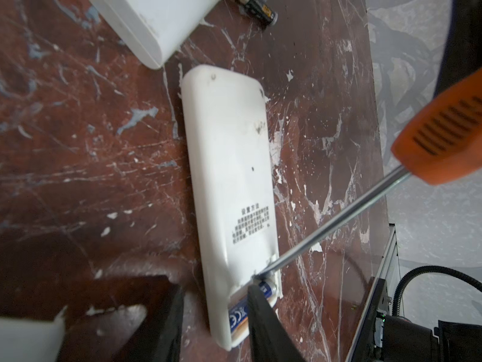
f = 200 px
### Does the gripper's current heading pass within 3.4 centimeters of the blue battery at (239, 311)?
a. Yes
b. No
a

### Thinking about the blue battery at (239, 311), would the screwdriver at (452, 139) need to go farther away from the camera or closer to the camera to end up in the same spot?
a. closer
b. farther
b

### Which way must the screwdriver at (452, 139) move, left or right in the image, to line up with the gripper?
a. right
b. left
b

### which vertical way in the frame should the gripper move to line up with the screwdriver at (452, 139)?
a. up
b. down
a

